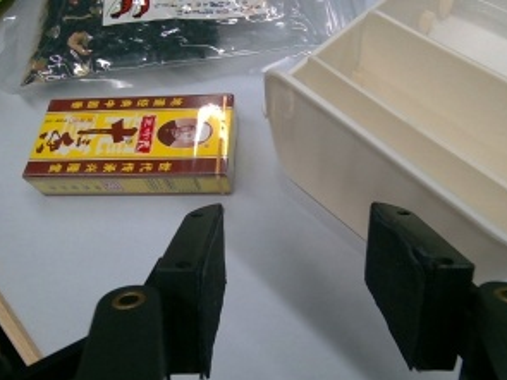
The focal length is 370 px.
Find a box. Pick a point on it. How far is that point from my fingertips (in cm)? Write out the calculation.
Where the fingertips would meet: pixel (293, 228), depth ≈ 11.2 cm
Box: pixel (136, 143), depth ≈ 21.8 cm
Forward = object depth − fingertip depth = 21.8 − 11.2 = 10.6 cm
Right of the fingertips ≈ -8.3 cm
Down from the fingertips ≈ -4.3 cm
Straight-line distance = √(forward² + right² + down²) = √(10.6² + (-8.3)² + (-4.3)²) = 14.1 cm
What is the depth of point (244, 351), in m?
0.184
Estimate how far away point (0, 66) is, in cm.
28.0
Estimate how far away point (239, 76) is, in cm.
26.9
